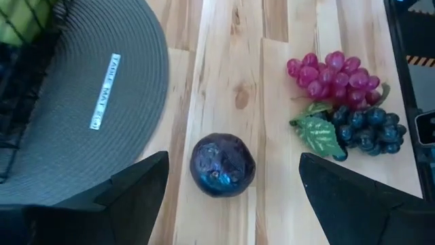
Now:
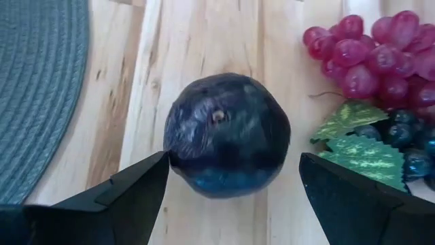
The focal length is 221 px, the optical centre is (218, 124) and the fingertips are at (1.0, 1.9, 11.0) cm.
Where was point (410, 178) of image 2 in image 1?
[343, 141]
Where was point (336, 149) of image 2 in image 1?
[302, 125]
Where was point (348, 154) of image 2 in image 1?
[308, 128]
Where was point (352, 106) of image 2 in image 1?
[315, 103]
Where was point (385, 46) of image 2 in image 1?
[328, 70]
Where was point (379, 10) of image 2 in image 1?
[340, 44]
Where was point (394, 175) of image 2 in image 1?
[332, 137]
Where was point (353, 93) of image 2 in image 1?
[313, 96]
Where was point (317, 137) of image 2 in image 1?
[293, 119]
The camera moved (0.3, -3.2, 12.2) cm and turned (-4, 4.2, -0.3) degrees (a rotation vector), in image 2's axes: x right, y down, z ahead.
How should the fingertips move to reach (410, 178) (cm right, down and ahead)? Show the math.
In image 1: (343, 141)
Lens distortion: small
Corrected for the turn = (343, 141) rotated by (4, -4.2, 0.3) degrees = (322, 126)
Parallax in x = 322 − 410 = -88 px
Pixels from centre = 322 − 218 = 104 px
Depth = (focal length × move right − pixels from centre × move ahead) ÷ parallax = (221 × 0.3 − 104 × 12.2) ÷ (-88) = (66.3 − 1268.8) ÷ (-88) = -1202.5 ÷ (-88) = 13.7 cm
Right of the camera ≈ 12.1 cm
Down from the camera ≈ 3.4 cm
Offset = (right, down, depth) − fingertips = (12.1, 3.4, 13.7) − (1.0, 1.9, 11.0) = (11.1, 1.5, 2.7) cm
Would the fingertips close on that exact spot? no
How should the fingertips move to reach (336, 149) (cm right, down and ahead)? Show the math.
In image 1: (302, 125)
Lens distortion: small
Corrected for the turn = (302, 125) rotated by (4, -4.2, 0.3) degrees = (284, 110)
Parallax in x = 284 − 336 = -52 px
Pixels from centre = 284 − 218 = 66 px
Depth = (focal length × move right − pixels from centre × move ahead) ÷ parallax = (221 × 0.3 − 66 × 12.2) ÷ (-52) = (66.3 − 805.2) ÷ (-52) = -738.9 ÷ (-52) = 14.2 cm
Right of the camera = (x − centre x) × depth ÷ focal length = (336 − 218) × 14.2 ÷ 221 = 7.6 cm
Down from the camera = (y − centre y) × depth ÷ focal length = (149 − 124) × 14.2 ÷ 221 = 1.6 cm
Offset = (right, down, depth) − fingertips = (7.6, 1.6, 14.2) − (1.0, 1.9, 11.0) = (6.6, -0.3, 3.2) cm
Would the fingertips close on that exact spot? no
